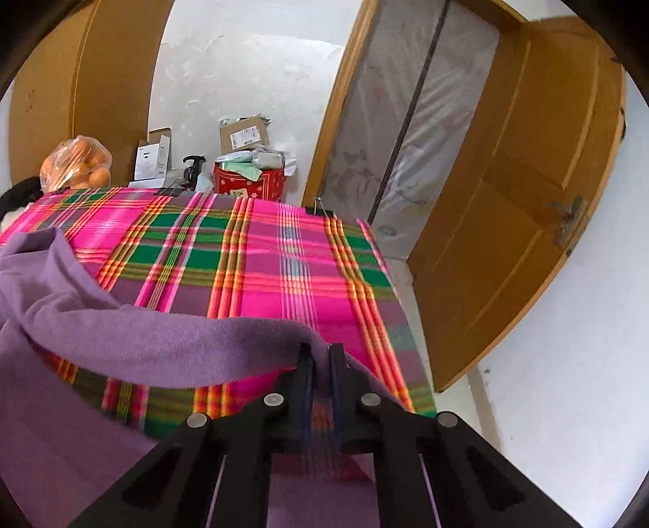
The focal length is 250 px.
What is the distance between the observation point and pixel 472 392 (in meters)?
1.02

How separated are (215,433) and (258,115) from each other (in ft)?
3.71

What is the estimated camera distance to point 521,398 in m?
0.72

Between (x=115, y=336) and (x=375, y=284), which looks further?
(x=375, y=284)

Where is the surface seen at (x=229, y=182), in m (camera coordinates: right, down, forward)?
(-0.367, -0.411, 0.885)

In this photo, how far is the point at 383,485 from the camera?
4.5cm

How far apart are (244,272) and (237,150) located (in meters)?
0.88

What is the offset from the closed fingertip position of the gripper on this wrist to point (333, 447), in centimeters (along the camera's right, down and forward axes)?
(0.7, 7.6, 1.7)

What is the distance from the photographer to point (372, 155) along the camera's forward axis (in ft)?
4.25

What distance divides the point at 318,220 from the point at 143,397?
13.03 inches

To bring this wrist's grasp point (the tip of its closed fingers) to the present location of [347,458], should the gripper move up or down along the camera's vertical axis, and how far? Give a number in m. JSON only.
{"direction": "down", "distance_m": 0.083}

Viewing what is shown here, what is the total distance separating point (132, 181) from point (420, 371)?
4.650 feet

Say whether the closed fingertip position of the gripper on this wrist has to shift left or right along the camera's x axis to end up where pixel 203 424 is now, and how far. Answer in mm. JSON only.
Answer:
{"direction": "left", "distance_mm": 37}

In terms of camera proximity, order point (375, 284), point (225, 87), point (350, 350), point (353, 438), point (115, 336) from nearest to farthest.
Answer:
point (353, 438)
point (115, 336)
point (350, 350)
point (375, 284)
point (225, 87)

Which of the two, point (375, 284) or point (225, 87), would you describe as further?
point (225, 87)

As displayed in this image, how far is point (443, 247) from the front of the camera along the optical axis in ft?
4.18

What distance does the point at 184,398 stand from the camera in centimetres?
14.3

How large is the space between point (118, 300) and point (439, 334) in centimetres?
123.4

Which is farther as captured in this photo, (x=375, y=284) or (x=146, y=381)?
(x=375, y=284)

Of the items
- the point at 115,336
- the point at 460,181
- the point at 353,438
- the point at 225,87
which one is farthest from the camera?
the point at 460,181

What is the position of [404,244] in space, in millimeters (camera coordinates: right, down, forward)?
(585, -289, 1689)

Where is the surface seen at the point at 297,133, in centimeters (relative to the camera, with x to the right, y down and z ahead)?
(-11.5, -70.4, 99.8)

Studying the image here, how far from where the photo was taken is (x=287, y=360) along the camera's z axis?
0.11 meters

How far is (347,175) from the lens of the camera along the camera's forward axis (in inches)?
54.06

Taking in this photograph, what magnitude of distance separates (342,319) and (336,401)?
162mm

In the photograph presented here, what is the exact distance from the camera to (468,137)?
1109 mm

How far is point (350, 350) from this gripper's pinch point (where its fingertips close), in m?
0.09
